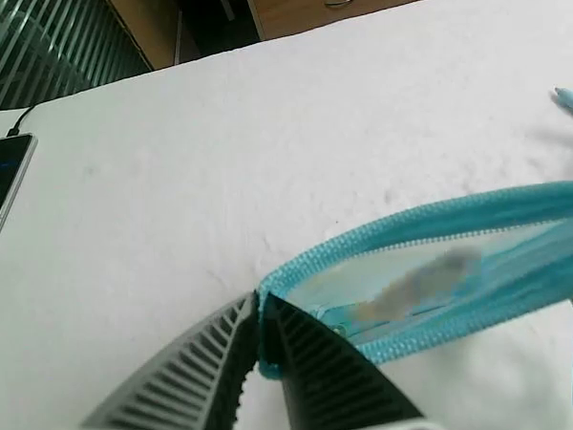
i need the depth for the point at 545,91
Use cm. 39.1cm
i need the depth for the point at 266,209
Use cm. 39.6cm
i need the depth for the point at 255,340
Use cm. 12.0cm
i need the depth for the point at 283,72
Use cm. 49.0cm
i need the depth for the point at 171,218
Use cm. 41.7cm
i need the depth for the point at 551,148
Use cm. 36.2cm
